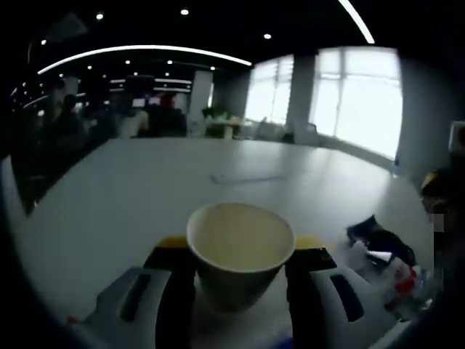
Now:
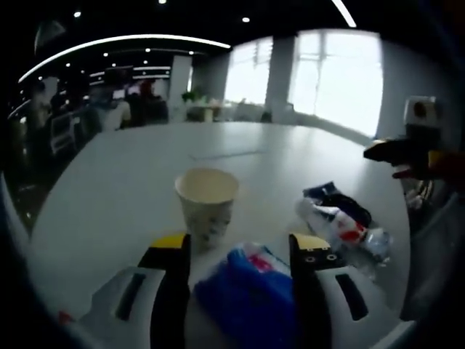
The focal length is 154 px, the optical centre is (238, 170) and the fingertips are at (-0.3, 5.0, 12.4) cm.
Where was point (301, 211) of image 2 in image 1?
[351, 256]
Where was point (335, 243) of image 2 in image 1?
[388, 294]
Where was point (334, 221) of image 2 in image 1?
[389, 269]
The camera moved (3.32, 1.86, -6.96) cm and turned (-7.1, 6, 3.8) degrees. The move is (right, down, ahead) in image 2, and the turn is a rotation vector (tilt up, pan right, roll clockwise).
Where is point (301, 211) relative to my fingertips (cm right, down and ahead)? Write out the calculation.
In image 1: (351, 256)
Lens distortion: too large to triangulate
Estimated depth ≈ 22.9 cm
Right of the camera ≈ 10.1 cm
Down from the camera ≈ 6.5 cm
From the fingertips = (right, down, depth) − fingertips = (10.1, 6.5, 22.9) − (-0.3, 5.0, 12.4) = (10.4, 1.5, 10.5) cm
Between the fingers? no
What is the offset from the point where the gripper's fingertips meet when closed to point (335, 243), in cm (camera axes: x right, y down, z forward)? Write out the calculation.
In image 1: (388, 294)
Lens distortion: too large to triangulate
Estimated depth ≈ 15.5 cm
Right of the camera ≈ 12.5 cm
Down from the camera ≈ 9.4 cm
From the fingertips = (right, down, depth) − fingertips = (12.5, 9.4, 15.5) − (-0.3, 5.0, 12.4) = (12.8, 4.4, 3.1) cm
Between the fingers? no
